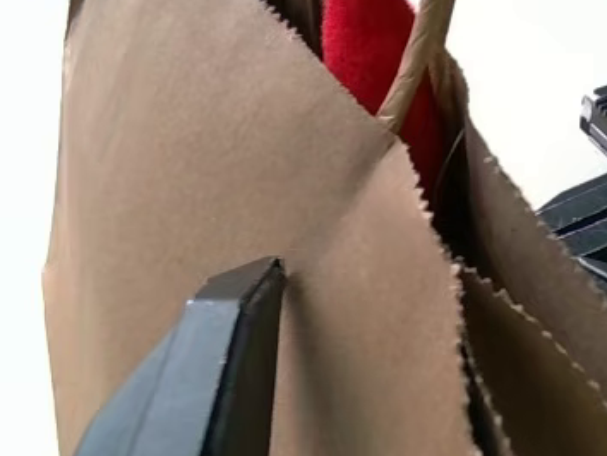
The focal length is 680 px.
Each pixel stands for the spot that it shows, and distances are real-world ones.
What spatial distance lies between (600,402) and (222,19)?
0.288 feet

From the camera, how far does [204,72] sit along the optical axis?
12.1cm

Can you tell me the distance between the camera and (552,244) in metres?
0.07

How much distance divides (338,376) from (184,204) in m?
0.05

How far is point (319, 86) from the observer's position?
0.316 feet

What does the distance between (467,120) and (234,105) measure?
0.04 m

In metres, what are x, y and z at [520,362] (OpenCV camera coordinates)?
(0.022, 0.014, 0.068)

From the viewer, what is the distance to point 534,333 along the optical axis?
0.07m

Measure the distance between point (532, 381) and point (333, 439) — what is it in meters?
0.04

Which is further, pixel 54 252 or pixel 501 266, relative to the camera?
pixel 54 252

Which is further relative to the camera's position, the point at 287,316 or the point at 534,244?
the point at 287,316

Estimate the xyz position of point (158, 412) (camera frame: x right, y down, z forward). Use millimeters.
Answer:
(-14, 18, 68)

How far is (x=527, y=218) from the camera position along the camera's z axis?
0.253ft

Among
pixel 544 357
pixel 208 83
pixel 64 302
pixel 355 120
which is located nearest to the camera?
pixel 544 357

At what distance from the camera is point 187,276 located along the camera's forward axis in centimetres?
12.5

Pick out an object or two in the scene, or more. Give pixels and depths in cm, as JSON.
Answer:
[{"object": "red plush toy", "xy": [371, 14], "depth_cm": 9.6}]

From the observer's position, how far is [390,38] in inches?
3.77

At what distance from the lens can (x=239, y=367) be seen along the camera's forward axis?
0.237 feet
